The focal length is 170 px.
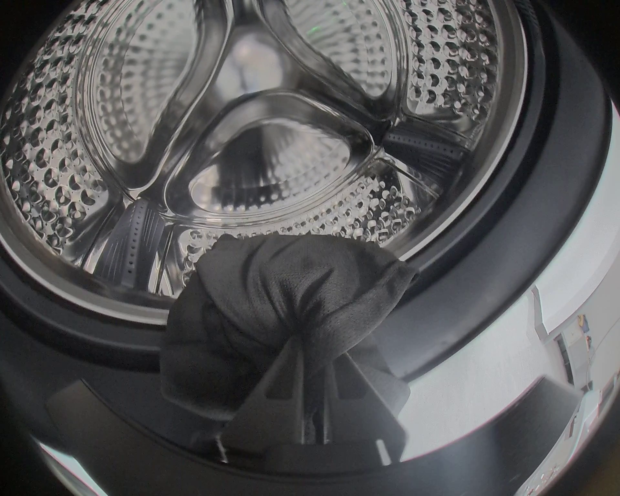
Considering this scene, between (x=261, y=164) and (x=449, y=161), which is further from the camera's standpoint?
(x=261, y=164)

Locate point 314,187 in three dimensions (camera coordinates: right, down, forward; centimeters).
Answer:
(0.8, -11.6, 31.1)

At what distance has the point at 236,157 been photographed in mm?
214

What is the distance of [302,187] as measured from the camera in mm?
304

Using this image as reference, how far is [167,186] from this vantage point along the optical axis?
0.639 ft

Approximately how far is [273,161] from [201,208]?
0.478 ft

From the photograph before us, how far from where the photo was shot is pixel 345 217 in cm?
28.7

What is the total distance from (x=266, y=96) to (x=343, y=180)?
206 millimetres

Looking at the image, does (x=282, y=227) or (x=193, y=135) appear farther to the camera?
(x=282, y=227)

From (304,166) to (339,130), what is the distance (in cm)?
8.6

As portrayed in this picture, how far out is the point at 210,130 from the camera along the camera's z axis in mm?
164

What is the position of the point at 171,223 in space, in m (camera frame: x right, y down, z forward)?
(-0.224, -0.040, 0.223)

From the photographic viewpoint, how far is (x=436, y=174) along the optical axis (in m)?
0.188

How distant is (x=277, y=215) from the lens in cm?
31.2

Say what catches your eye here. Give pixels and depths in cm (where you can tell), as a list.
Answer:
- grey door seal (515,212)
- perforated steel drum (258,149): 21.8 cm
- dark garment (276,297)

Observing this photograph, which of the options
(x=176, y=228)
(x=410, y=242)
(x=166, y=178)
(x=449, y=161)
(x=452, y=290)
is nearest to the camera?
(x=452, y=290)

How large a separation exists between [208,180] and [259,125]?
115 millimetres

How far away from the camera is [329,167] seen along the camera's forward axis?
0.298 metres
